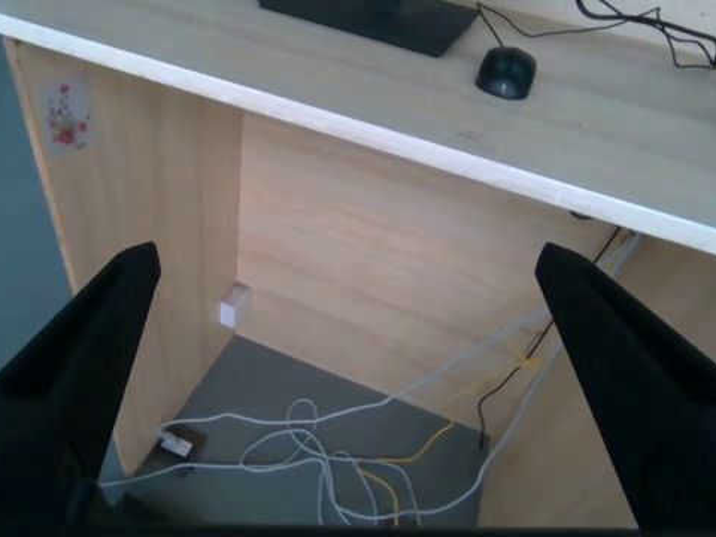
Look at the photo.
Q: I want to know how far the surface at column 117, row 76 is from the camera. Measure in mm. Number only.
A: 553
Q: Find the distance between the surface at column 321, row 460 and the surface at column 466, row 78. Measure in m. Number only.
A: 0.972
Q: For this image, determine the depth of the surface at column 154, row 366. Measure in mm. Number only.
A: 950
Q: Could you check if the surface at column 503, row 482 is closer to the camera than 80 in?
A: Yes.
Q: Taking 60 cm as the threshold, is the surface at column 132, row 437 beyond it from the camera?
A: Yes.
